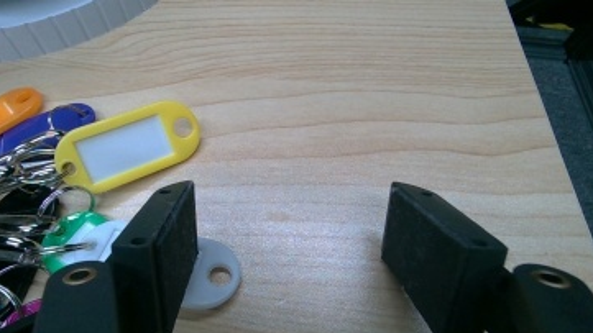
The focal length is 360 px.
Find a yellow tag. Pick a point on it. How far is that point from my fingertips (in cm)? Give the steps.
Where the fingertips would meet: pixel (290, 217), depth: about 11.2 cm
Yellow tag: pixel (114, 151), depth: about 11.8 cm
Ahead = object depth - fingertip depth = 11.8 - 11.2 = 0.6 cm
Right of the fingertips: about -5.8 cm
Down from the fingertips: about -2.1 cm
Straight-line distance = sqrt(ahead^2 + right^2 + down^2) = sqrt(0.6^2 + (-5.8)^2 + (-2.1)^2) = 6.2 cm
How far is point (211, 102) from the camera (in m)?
0.142
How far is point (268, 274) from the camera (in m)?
0.107
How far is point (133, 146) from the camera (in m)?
0.120
